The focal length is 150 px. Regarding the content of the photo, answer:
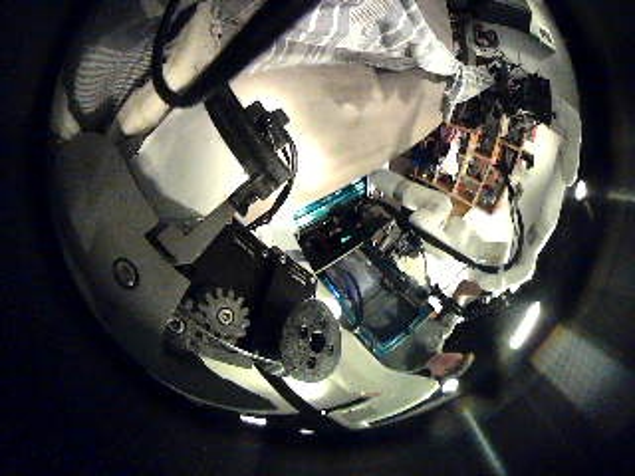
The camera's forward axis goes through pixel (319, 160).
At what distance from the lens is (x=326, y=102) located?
0.960 feet

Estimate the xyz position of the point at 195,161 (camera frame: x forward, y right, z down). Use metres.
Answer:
(0.207, -0.210, 0.002)

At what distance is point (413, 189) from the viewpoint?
0.456 meters

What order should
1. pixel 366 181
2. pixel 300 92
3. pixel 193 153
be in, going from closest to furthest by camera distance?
pixel 193 153 < pixel 300 92 < pixel 366 181

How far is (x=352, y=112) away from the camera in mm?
334

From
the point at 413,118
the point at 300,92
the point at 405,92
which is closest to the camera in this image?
the point at 300,92

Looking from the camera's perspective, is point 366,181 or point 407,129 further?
point 366,181

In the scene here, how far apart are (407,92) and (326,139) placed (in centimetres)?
33.0

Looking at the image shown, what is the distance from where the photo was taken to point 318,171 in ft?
1.139

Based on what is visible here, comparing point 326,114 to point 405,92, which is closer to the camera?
point 326,114

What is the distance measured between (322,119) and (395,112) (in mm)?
258

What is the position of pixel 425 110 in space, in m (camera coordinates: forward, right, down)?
(0.510, 0.428, -0.204)

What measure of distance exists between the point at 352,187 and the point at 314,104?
0.381 meters

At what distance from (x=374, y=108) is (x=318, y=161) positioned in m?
0.200

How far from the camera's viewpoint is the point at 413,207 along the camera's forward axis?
443 mm

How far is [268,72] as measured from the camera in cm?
22.0

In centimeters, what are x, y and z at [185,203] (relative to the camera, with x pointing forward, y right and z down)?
(21.5, -25.4, 8.1)

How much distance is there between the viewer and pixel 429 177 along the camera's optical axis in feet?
7.485

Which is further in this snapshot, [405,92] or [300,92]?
[405,92]

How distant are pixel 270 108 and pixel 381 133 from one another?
0.315m

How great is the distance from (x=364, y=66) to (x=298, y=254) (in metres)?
0.493

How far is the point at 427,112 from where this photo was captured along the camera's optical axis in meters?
0.524

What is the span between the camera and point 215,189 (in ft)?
0.786
